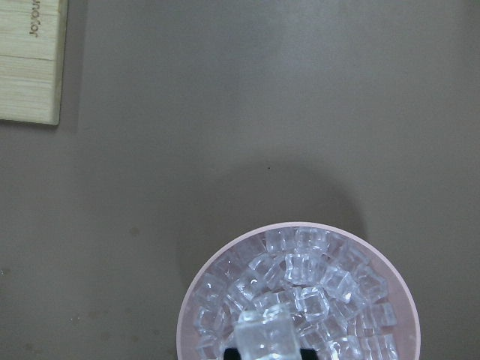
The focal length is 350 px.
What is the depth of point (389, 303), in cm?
31.2
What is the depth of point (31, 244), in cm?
38.3
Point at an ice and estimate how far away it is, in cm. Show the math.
Position in the image: (265, 337)
Edge pixels: (236, 343), (294, 331)
Apparent size = sqrt((294 - 236)^2 + (343 - 331)^2) = 59 px
True size ≈ 2.6 cm
Depth = focal length * true size / apparent size = 350 * 2.6 / 59 = 15.4 cm
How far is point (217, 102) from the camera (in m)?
0.37
